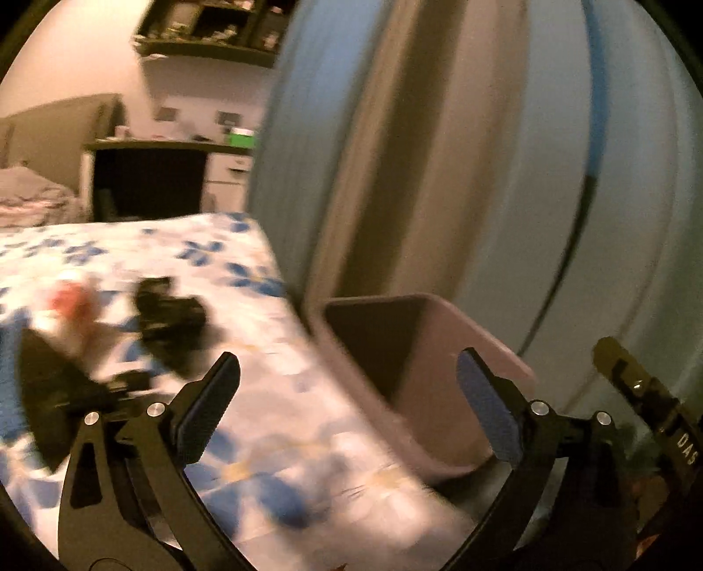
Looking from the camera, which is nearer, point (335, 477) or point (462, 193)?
point (335, 477)

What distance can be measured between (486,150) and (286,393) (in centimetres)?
40.1

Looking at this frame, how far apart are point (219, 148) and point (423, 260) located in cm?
117.9

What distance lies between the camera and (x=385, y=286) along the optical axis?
49.7cm

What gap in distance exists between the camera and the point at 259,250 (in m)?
0.476

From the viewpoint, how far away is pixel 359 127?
446 millimetres

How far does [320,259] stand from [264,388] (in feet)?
1.228

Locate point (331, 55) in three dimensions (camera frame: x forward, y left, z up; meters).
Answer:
(0.536, 0.048, 0.611)

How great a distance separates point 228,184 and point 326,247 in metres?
0.966

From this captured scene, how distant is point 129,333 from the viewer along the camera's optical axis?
20.9 centimetres

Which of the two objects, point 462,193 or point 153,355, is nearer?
point 153,355

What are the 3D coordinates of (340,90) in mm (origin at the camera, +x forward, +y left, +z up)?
(475, 18, 409)

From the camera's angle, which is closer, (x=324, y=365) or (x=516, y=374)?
(x=324, y=365)

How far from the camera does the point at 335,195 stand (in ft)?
1.678

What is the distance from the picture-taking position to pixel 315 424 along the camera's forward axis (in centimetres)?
19.9

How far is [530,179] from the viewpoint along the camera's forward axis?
0.903ft

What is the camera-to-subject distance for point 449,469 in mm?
143
